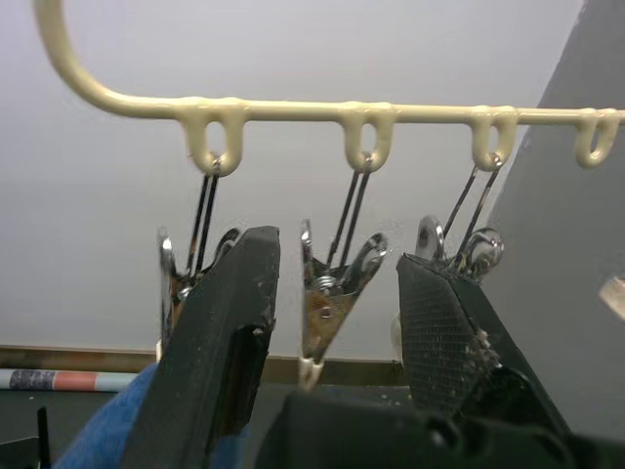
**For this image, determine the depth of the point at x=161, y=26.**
496mm.

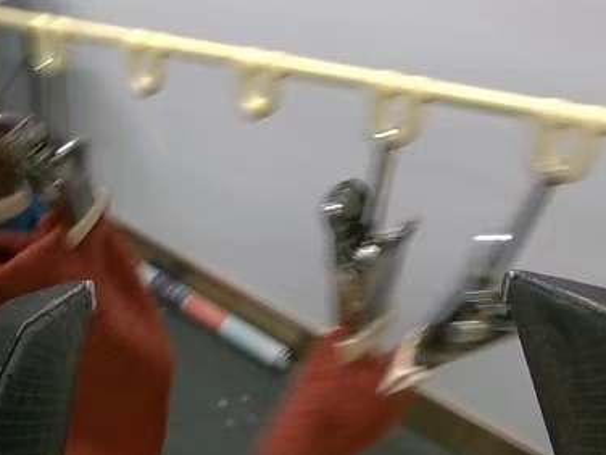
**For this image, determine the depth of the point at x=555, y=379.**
94mm.

